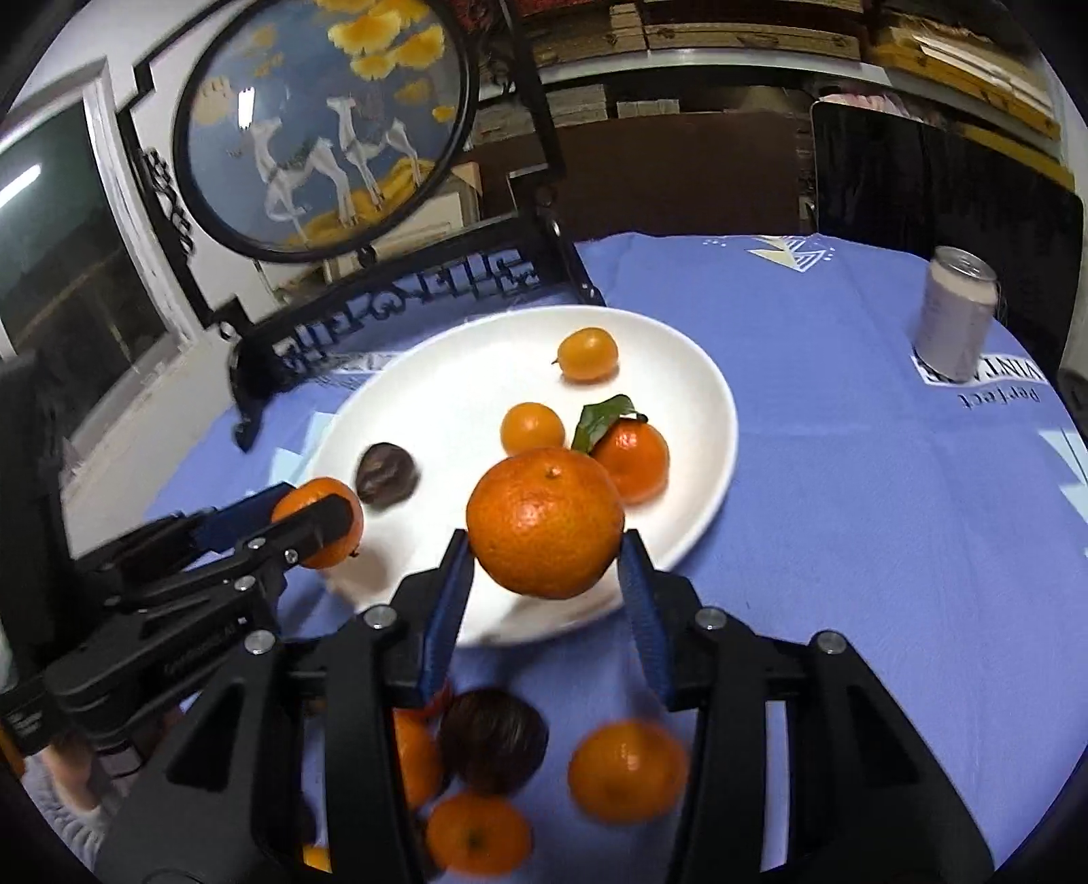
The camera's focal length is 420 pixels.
Q1. Would it be accurate to say the tangerine at column 545, row 511 is farther from the camera than the leaf at column 598, row 419?
A1. No.

Q2. Would the tangerine at column 545, row 511 need a longer hook than the leaf at column 598, row 419 to pull it in to the camera?
A2. No.

